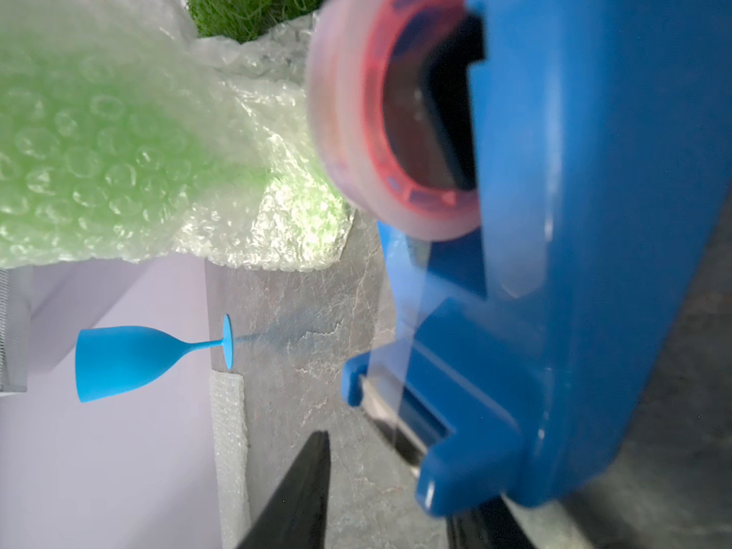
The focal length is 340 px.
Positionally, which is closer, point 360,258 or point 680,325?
point 680,325

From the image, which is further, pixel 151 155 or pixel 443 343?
pixel 151 155

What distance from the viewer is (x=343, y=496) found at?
19.3 cm

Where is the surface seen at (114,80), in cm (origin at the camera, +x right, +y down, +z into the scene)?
(-8.3, -6.1, 11.5)

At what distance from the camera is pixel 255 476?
392 mm

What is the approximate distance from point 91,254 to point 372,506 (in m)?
0.158

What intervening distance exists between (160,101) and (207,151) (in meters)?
0.022

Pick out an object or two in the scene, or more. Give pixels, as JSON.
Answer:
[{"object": "lime green wine glass", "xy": [29, 140]}, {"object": "bare blue wine glass", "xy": [133, 356]}, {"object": "blue tape dispenser", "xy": [602, 229]}]

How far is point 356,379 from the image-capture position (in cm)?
8.0

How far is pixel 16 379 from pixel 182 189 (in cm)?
69.0

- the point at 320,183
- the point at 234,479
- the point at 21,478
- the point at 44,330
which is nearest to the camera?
the point at 320,183

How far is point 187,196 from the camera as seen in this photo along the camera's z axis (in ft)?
0.462

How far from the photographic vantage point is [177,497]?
2.327 ft

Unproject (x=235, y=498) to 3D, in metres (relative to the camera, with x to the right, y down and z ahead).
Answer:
(-0.188, 0.303, 0.516)

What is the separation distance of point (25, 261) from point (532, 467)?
0.170 m

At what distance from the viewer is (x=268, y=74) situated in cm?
14.0

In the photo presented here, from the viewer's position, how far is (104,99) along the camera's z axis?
0.113 m

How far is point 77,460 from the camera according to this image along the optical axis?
660 millimetres
